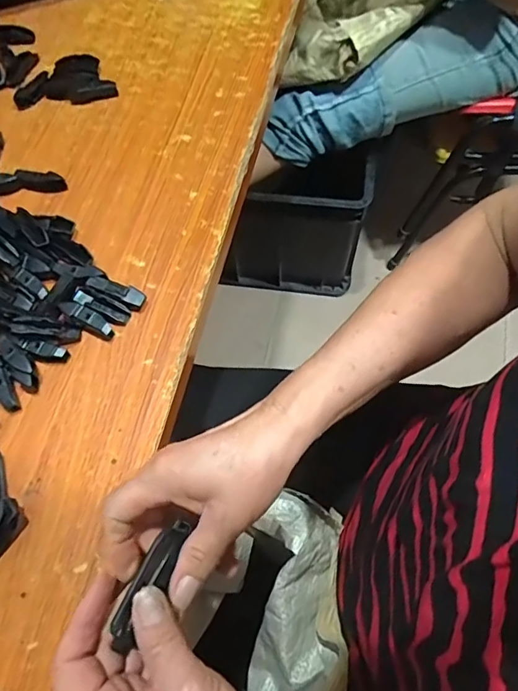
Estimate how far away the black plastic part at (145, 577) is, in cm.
28.7
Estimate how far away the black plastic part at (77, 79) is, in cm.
54.3
